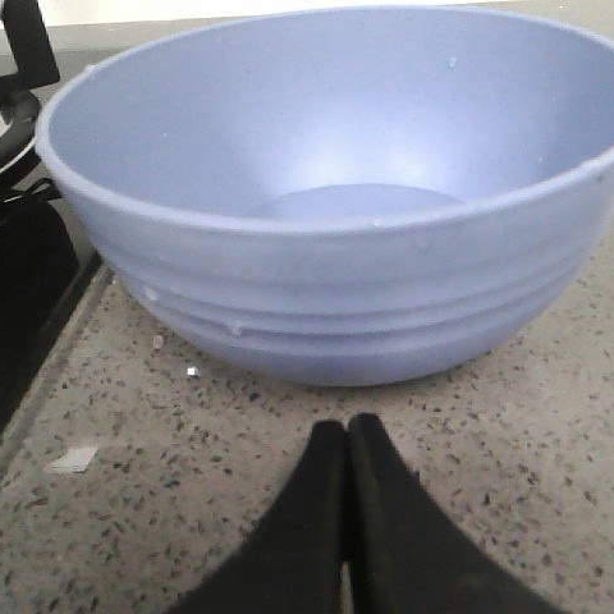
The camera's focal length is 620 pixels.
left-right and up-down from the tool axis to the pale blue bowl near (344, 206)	left: 0.000 m, up: 0.019 m
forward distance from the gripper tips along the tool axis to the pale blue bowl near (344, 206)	0.131 m
